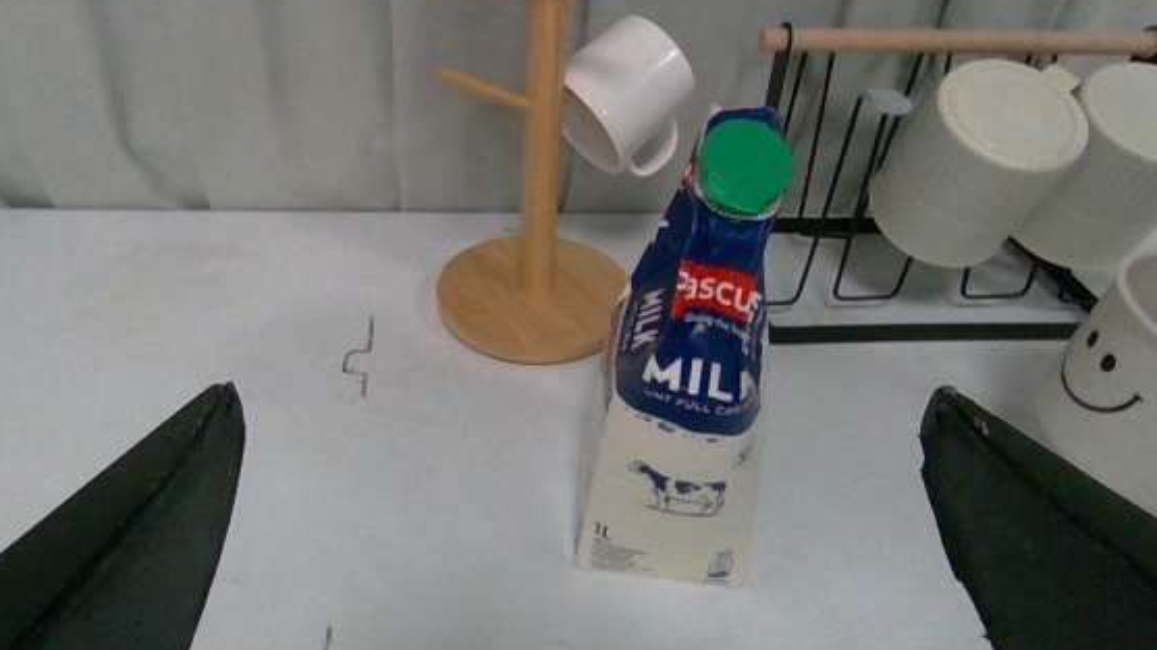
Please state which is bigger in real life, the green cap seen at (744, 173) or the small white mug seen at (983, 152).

small white mug

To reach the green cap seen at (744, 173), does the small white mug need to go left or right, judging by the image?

left

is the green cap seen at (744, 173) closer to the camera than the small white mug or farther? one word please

closer

